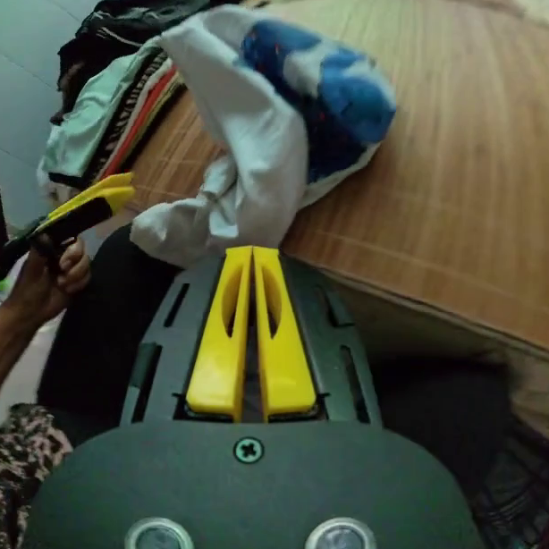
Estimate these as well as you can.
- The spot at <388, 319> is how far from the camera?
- ~24.9 centimeters
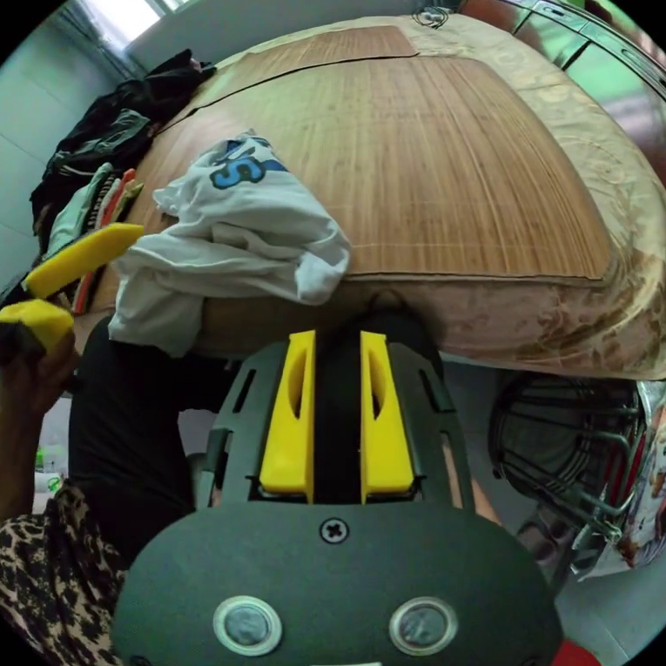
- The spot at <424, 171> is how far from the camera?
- ~29.1 centimeters
